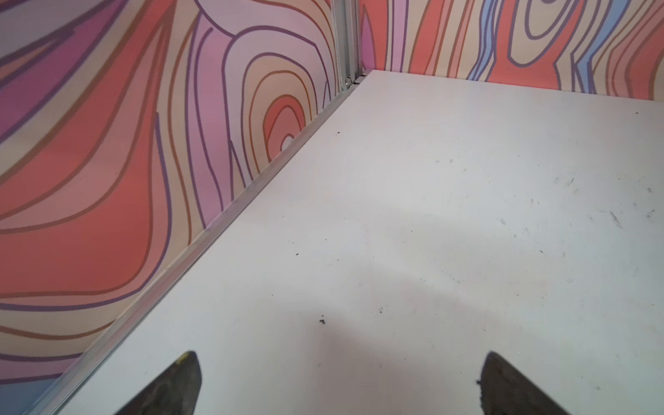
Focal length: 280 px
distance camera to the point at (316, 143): 346 millimetres
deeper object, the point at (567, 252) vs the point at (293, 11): the point at (293, 11)
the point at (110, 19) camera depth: 205 millimetres
